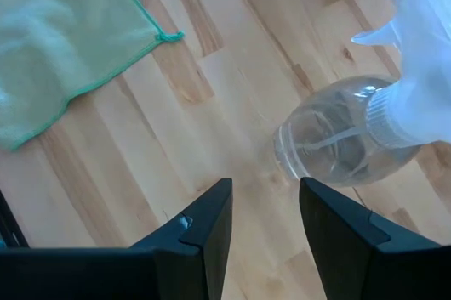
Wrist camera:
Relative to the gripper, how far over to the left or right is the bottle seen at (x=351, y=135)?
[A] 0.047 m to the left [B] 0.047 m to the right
[B] 0.047 m to the right
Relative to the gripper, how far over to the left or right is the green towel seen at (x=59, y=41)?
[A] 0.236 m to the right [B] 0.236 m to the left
[B] 0.236 m to the left
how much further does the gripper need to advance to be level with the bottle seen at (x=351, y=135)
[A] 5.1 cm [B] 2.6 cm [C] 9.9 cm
[A] 5.1 cm
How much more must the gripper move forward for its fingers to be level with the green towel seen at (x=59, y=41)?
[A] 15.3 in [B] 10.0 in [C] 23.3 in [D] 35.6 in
[B] 10.0 in
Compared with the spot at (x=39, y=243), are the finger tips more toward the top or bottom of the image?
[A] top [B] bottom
[A] top
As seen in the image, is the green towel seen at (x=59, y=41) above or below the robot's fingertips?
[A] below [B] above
[B] above
